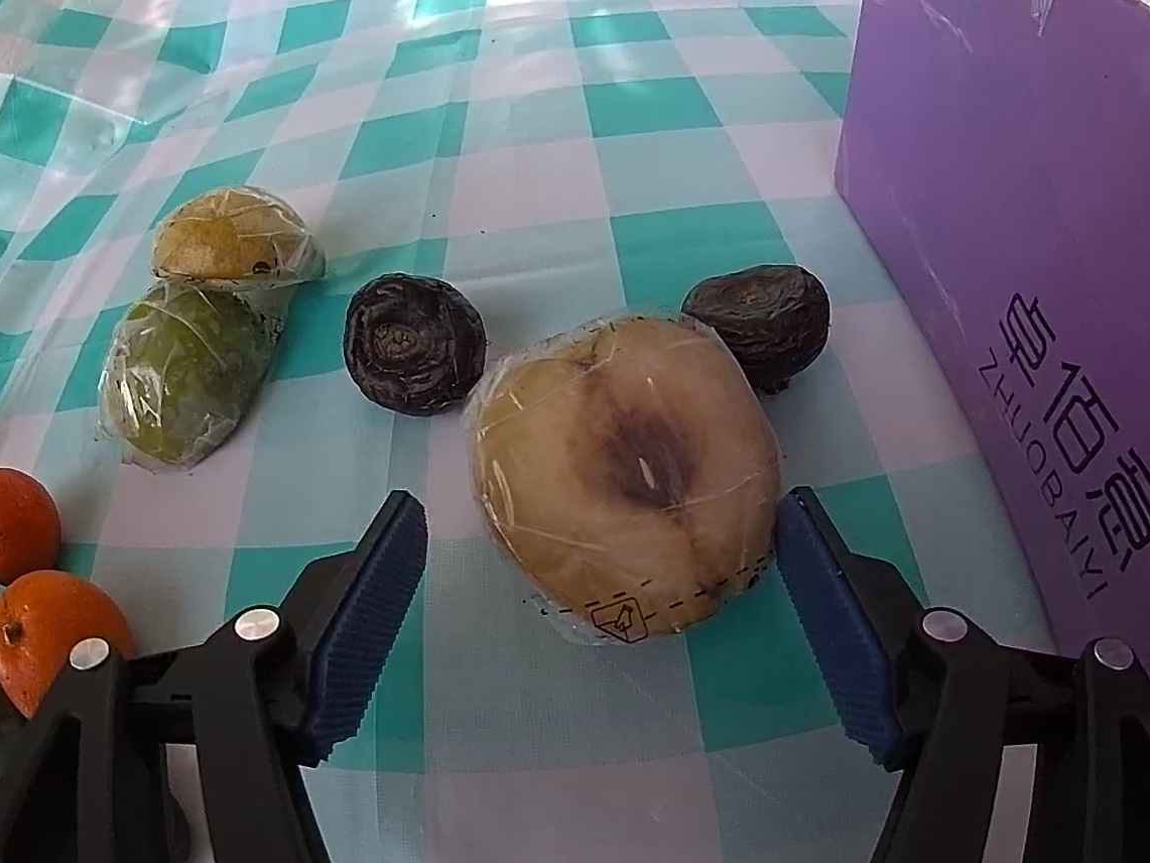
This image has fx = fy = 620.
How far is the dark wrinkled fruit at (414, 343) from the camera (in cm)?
15.8
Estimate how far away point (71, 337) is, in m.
0.202
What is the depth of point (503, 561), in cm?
13.5
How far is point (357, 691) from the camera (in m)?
0.074
